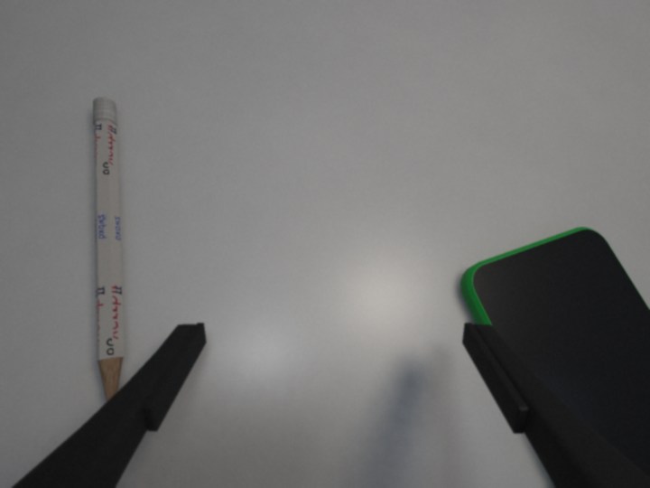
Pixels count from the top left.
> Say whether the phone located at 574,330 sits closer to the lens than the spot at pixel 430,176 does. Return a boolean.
true
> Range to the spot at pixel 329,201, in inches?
6.6in
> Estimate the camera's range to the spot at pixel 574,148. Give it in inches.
8.1in
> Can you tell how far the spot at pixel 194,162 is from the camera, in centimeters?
16.4cm
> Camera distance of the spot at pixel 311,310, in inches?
5.9in
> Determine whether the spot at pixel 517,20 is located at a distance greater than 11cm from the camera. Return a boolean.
true
